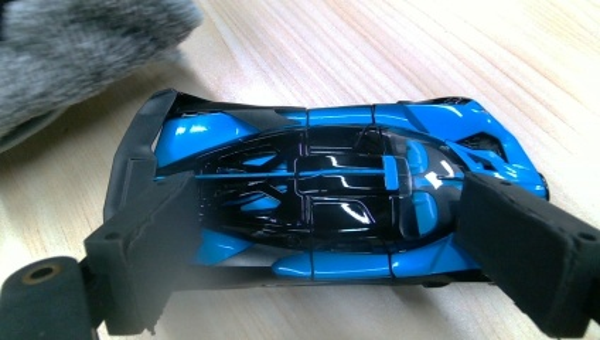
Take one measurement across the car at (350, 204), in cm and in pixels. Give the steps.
Actual span ≈ 6.2 cm
Edges: (349, 279), (352, 106)
Apparent span = √((352 - 349)² + (279 - 106)²) = 173 px
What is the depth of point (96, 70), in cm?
11.5
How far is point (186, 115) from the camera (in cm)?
10.9
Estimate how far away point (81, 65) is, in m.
0.112
